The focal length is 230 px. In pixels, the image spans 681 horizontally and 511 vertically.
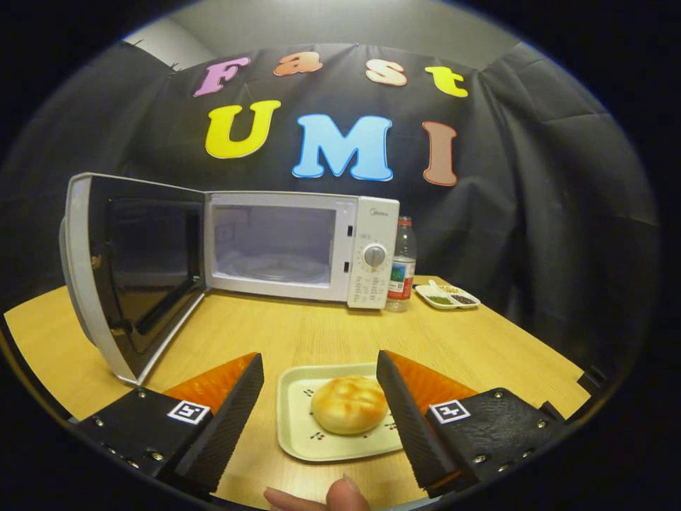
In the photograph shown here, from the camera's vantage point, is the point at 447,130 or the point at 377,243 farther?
the point at 447,130

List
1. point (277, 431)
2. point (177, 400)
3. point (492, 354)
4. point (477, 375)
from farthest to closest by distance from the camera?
point (492, 354) > point (477, 375) > point (277, 431) > point (177, 400)

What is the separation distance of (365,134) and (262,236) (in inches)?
21.66

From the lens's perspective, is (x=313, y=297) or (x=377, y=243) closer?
(x=377, y=243)

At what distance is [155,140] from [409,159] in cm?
107.6

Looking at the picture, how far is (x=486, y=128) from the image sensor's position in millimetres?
695

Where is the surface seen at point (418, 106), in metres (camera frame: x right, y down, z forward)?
(0.322, -0.675, 0.698)

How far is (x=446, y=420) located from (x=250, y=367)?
105 millimetres

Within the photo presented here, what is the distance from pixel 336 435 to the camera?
153 millimetres

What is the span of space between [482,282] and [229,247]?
2.823ft

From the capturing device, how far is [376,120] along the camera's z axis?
0.70 metres

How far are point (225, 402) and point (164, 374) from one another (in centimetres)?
21.2

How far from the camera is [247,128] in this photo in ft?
2.28

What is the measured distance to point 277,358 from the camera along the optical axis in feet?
0.90

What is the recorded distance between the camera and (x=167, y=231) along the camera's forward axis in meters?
0.28

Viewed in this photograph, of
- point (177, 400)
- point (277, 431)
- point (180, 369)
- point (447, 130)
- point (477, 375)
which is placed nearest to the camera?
point (177, 400)

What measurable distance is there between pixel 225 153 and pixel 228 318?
696mm

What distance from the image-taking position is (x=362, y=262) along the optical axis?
42.9 centimetres

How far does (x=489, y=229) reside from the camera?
2.422 feet

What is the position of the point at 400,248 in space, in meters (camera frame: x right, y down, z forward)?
(0.120, -0.016, 0.456)

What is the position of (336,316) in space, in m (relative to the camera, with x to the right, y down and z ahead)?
(-0.006, 0.134, 0.435)

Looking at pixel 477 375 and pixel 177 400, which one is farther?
pixel 477 375

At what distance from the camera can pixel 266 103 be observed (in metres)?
0.69
